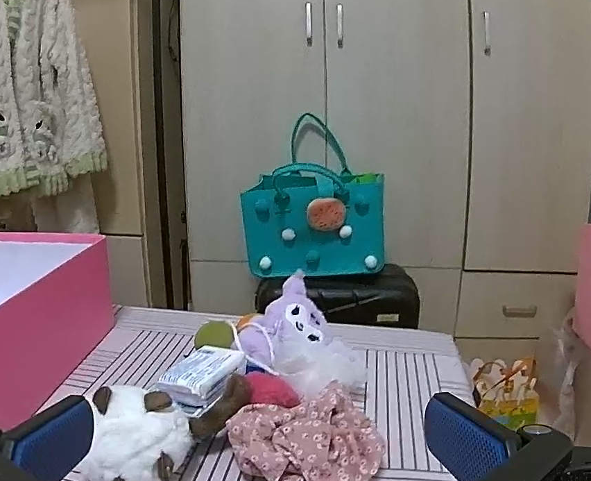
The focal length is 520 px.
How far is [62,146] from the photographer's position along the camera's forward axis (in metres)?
1.198

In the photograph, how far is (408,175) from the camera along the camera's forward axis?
3.877ft

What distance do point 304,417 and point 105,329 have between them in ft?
0.925

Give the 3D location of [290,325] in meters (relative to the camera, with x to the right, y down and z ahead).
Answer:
(-0.005, 0.080, 0.483)

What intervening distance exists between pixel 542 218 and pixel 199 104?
86.8cm

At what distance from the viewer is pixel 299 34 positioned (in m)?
1.125

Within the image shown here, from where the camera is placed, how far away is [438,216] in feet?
3.928

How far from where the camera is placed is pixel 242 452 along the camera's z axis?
1.061ft

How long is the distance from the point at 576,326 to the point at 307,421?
92.3 cm

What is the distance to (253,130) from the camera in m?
1.187

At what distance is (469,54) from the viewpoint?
1.094m

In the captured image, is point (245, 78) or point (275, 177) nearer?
point (275, 177)

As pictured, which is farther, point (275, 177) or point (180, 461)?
point (275, 177)

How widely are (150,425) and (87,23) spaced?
50.39 inches

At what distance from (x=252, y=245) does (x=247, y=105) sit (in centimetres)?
33.8

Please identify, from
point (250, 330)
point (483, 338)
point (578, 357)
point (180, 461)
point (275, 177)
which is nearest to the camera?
point (180, 461)

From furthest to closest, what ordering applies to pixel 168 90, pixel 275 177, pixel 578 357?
pixel 168 90
pixel 578 357
pixel 275 177

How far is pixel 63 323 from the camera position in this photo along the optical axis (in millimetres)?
447

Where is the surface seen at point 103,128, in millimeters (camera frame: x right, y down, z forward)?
(-517, -314, 1324)

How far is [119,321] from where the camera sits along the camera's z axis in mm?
577

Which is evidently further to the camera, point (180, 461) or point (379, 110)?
point (379, 110)

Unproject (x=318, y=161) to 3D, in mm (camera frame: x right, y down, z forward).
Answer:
(53, -183, 1192)

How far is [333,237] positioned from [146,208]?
59.4 cm
